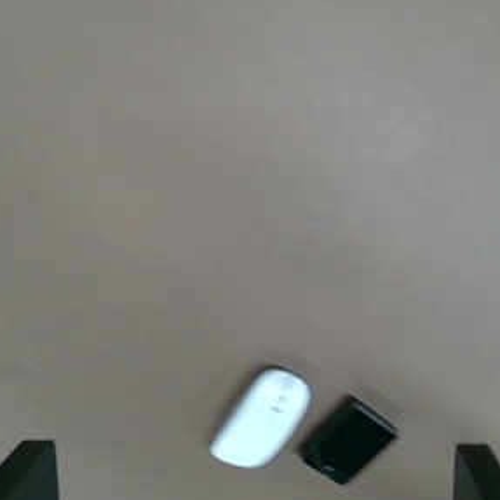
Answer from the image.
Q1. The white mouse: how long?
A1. 10.6 centimetres end to end.

